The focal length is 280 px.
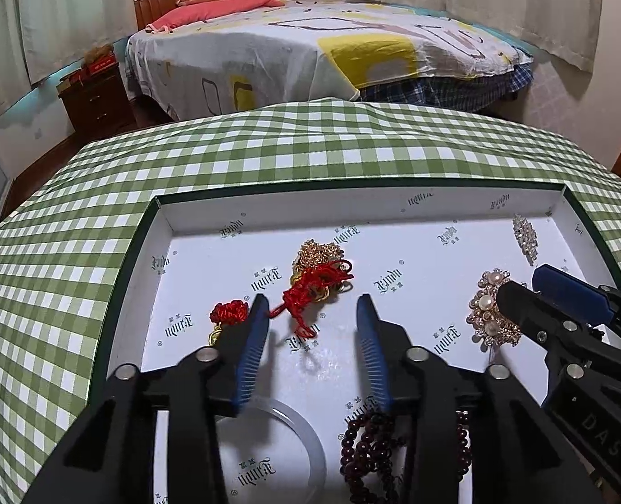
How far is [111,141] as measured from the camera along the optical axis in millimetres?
355

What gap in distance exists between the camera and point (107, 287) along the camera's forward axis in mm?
163

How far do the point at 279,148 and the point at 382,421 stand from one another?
0.222 meters

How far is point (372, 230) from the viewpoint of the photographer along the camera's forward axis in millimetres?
182

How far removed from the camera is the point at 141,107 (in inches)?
64.16

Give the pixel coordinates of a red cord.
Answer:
(309, 290)

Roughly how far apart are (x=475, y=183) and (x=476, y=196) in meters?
0.011

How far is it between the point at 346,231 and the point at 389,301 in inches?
2.18

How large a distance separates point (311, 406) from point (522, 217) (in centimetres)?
21.5

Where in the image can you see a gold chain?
(316,253)

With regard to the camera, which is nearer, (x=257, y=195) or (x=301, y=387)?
(x=301, y=387)

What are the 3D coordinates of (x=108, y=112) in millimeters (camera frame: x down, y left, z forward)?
(-916, 1385, 1333)

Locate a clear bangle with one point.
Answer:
[295, 443]

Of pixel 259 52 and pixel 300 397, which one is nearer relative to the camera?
pixel 300 397

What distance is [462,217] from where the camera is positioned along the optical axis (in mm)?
185

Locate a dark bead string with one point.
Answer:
(370,452)

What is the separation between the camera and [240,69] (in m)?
0.450

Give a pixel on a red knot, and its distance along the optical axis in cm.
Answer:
[229, 313], 13.8 cm

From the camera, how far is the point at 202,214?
0.574 ft

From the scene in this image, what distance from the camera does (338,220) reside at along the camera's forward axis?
7.24 inches

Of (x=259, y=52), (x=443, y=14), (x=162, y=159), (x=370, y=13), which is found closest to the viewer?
(x=162, y=159)

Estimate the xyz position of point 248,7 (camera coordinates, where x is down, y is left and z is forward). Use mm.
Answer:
(-1636, 433, 1292)
